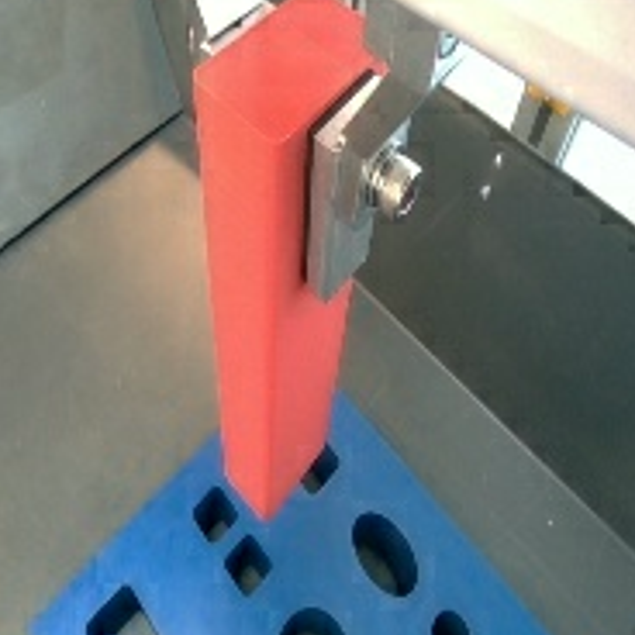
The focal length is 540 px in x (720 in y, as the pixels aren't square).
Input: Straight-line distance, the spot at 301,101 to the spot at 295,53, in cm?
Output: Somewhere around 1.2 centimetres.
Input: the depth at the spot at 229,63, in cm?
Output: That's 11.7 centimetres.
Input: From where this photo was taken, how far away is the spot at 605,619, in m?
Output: The spot at 605,619 sits about 0.388 metres away.
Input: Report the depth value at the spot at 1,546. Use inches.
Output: 14.2 inches, roughly.
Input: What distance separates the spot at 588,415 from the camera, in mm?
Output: I'd estimate 403 millimetres.
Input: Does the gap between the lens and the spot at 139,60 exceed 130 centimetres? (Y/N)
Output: N
